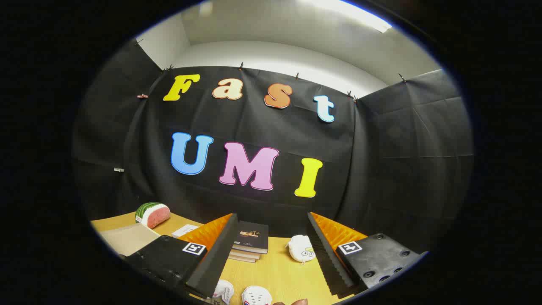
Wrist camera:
Prompt: For this image, is the camera closer to the spot at (308, 56) or not, when compared with the black cloth wall seen at (254, 126)?
Response: Nope.

Prompt: Tell me the distance from the viewpoint to the small white plush toy seen at (301, 248). In mm, please. Leave out the unit.
Response: 485

Prompt: The spot at (290, 217) and the spot at (363, 90): how much farther off is the second one? In mm, please. Leave out the unit.
Response: 356

Prompt: So which is further, the spot at (233, 61) or the spot at (343, 81)?
Response: spot at (343, 81)

Prompt: Please compute the straight-line distance between the small white plush toy seen at (301, 248) and the black cloth wall seen at (254, 126). In mm, please. Leave out the unit.
Response: 886

Prompt: What's the distance from my viewpoint to the spot at (236, 246)? In mm, please. Leave out the unit.
Response: 435

Prompt: How far does the spot at (363, 90) sit from the spot at (236, 246)? In mm, please. Leave out the unit.
Response: 2038

